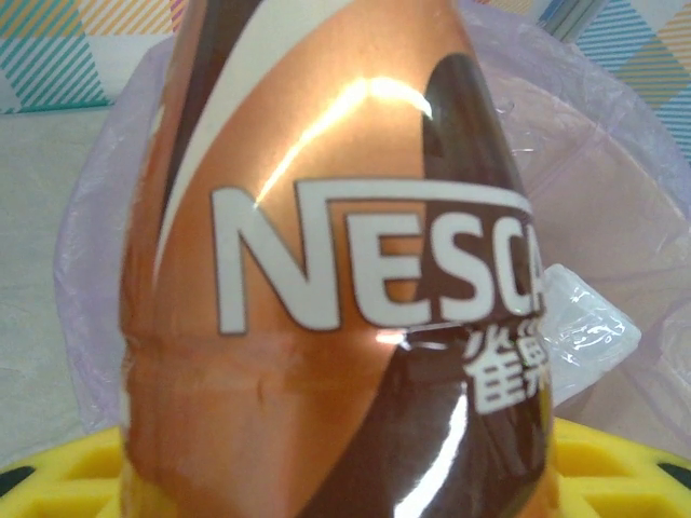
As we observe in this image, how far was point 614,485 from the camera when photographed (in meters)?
0.056

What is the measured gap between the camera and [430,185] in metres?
0.061

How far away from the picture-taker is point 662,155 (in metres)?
0.216

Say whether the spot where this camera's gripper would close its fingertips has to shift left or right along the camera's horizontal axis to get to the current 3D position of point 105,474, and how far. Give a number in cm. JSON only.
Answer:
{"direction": "left", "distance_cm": 3.6}

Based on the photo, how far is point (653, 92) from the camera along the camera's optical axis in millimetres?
607

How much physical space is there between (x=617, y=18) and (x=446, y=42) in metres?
0.762

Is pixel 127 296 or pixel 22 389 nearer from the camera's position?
pixel 127 296

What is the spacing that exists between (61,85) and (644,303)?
58.5cm

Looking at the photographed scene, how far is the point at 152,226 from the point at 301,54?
0.109ft

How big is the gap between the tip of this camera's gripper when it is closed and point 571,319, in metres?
0.142

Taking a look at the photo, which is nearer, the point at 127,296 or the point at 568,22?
the point at 127,296

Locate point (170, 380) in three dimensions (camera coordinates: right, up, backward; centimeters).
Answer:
(-2.4, -1.7, -5.9)

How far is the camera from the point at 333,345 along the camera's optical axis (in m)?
0.056

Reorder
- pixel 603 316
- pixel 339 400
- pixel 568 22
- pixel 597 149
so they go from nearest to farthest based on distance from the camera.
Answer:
pixel 339 400
pixel 603 316
pixel 597 149
pixel 568 22

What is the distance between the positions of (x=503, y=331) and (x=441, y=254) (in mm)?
15

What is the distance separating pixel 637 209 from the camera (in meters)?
0.220

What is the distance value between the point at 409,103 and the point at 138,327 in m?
0.052

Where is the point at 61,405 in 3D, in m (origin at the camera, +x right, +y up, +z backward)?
(-0.243, -0.127, -0.367)

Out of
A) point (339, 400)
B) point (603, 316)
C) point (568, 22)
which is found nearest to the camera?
point (339, 400)

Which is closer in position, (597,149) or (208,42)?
(208,42)

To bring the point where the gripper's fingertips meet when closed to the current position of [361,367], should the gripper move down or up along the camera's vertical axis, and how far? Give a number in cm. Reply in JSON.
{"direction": "up", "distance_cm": 2.1}

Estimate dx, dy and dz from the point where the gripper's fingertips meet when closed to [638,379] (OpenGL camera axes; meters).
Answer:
(0.150, -0.025, -0.118)

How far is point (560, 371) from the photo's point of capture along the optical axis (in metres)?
0.194

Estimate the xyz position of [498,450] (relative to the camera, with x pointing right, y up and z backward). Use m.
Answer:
(0.021, -0.026, -0.057)

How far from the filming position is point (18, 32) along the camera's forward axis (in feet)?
1.358

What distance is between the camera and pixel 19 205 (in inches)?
16.85
